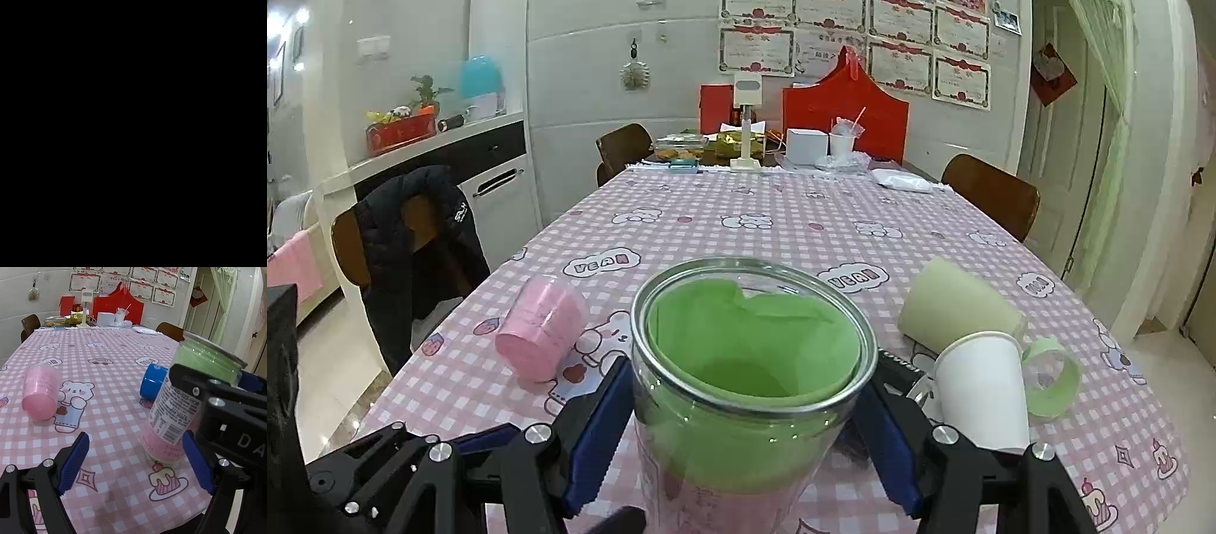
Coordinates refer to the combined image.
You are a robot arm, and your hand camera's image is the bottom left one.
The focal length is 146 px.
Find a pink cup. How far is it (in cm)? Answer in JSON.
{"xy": [41, 393], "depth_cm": 16.2}
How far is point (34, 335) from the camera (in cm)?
52.5
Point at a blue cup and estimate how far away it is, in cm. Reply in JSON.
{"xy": [153, 384], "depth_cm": 24.2}
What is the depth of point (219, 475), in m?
0.06
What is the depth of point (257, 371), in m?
2.62
